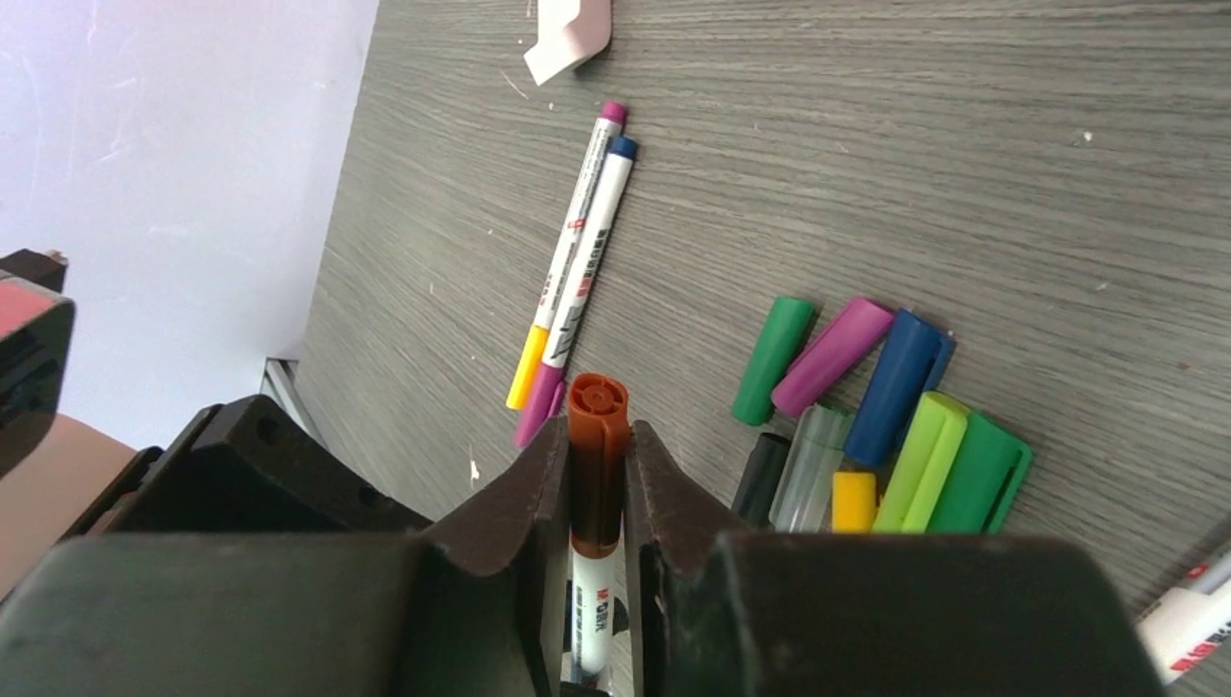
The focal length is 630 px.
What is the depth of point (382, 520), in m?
0.172
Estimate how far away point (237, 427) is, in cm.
15.1
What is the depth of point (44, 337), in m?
0.123
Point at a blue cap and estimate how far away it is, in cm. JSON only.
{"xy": [622, 145], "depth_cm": 24.9}
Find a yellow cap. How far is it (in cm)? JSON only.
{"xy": [536, 341], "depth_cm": 27.8}
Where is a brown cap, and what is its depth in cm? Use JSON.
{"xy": [600, 431], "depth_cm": 12.6}
